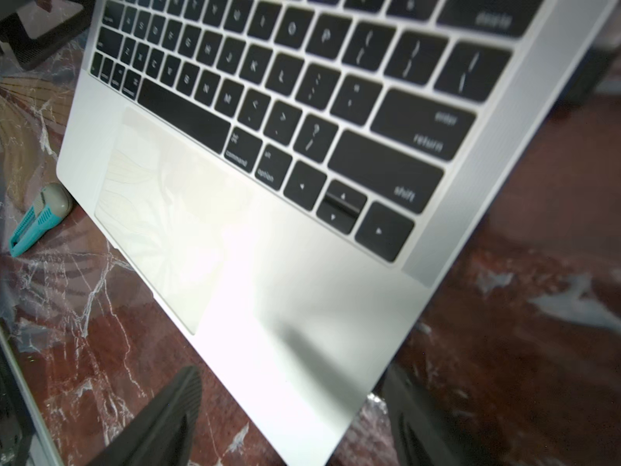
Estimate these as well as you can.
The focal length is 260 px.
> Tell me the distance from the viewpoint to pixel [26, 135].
29.0 cm.
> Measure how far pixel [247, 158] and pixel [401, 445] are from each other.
12.4 cm.
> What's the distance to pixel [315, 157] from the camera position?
11.2 cm.
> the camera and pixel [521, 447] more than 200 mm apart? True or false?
False.
